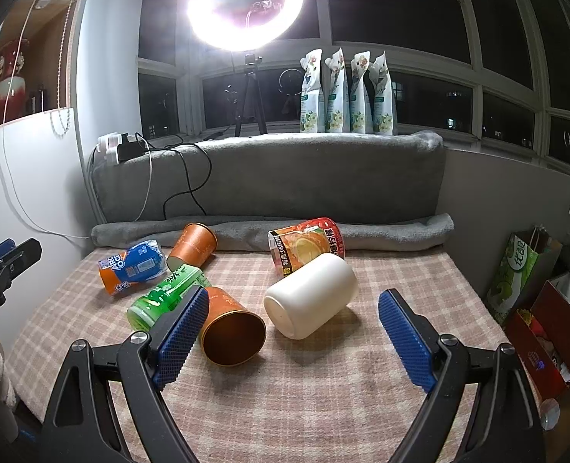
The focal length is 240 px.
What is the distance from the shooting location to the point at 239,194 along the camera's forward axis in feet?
1.49

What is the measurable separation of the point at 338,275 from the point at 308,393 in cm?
13.6

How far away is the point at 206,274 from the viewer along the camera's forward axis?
1.283 feet

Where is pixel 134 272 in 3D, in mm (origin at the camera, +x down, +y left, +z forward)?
(69, 253, 335)

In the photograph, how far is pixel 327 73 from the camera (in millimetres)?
519

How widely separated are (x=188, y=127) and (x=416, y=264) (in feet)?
3.95

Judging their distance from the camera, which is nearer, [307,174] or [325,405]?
[325,405]

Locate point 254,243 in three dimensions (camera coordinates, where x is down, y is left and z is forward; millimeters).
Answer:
(23, 57, 437)

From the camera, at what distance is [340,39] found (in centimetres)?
85.7

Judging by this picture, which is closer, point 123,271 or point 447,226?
point 123,271

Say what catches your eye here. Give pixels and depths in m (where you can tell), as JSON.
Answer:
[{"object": "white cup", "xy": [312, 300], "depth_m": 0.239}, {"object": "orange-juice cup", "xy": [308, 248], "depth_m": 0.320}, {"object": "green tea cup", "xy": [168, 298], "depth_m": 0.255}, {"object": "grey padded backrest", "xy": [290, 175], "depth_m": 0.429}, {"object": "red box", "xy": [540, 310]}, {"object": "grey rolled blanket", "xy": [386, 233], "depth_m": 0.385}]

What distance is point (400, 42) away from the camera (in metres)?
0.81

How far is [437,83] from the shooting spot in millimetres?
891

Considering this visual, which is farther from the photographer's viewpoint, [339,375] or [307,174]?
[307,174]

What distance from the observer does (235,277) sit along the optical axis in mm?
381

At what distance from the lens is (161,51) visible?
30.46 inches

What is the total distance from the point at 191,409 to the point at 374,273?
32.2cm

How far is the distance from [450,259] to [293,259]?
289 millimetres
